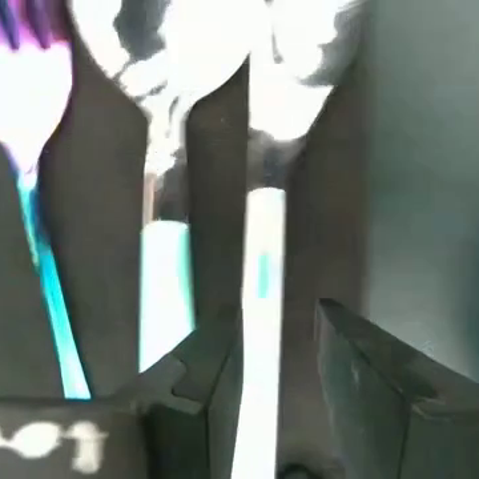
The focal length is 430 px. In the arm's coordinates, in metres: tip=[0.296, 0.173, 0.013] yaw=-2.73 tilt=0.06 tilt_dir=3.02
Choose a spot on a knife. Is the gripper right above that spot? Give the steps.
Knife: at (262, 253)
Spot straight below the gripper: (280, 299)
Gap right in the picture ≈ -0.005 m
Gap up in the picture ≈ 0.014 m
Picture right, in the arm's axes = (cos(yaw), sin(yaw)) = (cos(-2.73), sin(-2.73)) = (-0.916, -0.400)
Picture up, in the arm's axes = (-sin(yaw), cos(yaw)) = (0.400, -0.916)
Move = gap right × picture right + gap up × picture up = -0.005 × (-0.916, -0.400) + 0.014 × (0.400, -0.916) = (0.010, -0.011) m
Target = tip + move = (0.296, 0.173) + (0.010, -0.011) = (0.306, 0.162) m
Distance to move = √(0.010² + (-0.011)²) = 0.015 m
Lined up (within 0.02 m)? 0.015 < 0.02, so yes
